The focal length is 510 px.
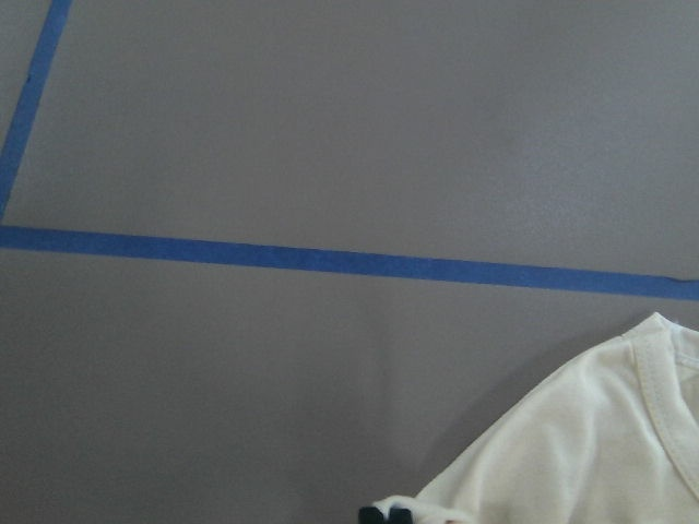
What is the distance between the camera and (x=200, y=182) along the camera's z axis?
0.751 ft

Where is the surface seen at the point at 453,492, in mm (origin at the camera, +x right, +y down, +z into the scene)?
(39, 85, 189)

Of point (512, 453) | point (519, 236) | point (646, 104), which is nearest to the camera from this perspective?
point (512, 453)

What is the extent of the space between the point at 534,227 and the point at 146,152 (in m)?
0.180

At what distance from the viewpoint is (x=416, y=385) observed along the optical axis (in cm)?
20.5

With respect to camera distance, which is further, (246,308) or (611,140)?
(611,140)

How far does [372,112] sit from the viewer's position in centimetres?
24.5

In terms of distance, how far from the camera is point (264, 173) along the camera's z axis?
23.2 cm

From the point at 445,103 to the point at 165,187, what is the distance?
0.138m

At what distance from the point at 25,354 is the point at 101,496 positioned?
0.064 metres

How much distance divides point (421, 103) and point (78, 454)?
0.212 meters

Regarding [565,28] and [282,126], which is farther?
[565,28]

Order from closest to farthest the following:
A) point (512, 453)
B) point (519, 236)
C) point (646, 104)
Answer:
point (512, 453)
point (519, 236)
point (646, 104)

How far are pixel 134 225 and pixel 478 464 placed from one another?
0.172 metres

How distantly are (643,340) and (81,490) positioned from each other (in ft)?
0.755

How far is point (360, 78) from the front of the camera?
0.825 ft

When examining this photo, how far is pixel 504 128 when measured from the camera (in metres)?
0.246

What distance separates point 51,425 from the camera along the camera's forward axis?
7.61 inches

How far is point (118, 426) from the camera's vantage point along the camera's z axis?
0.637 feet

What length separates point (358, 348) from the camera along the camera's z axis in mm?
208

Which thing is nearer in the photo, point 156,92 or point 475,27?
point 156,92

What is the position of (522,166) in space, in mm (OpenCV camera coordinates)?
(81, -47, 240)

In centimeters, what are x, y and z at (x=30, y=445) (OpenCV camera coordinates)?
(-12.1, 6.8, 19.0)
